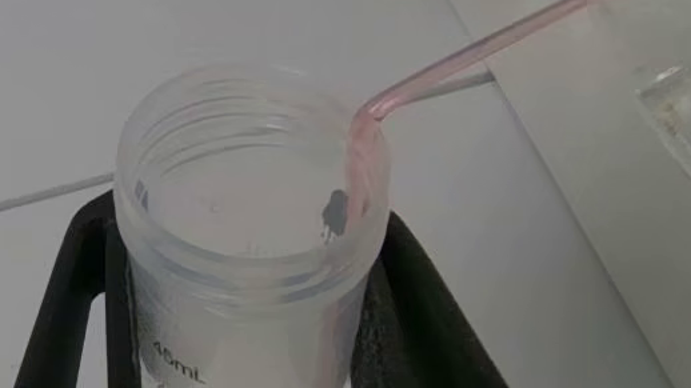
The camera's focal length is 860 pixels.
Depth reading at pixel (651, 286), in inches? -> 14.1
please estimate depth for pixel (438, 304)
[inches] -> 4.2
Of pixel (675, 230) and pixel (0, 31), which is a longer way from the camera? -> pixel (0, 31)
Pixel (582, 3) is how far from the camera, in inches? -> 12.6
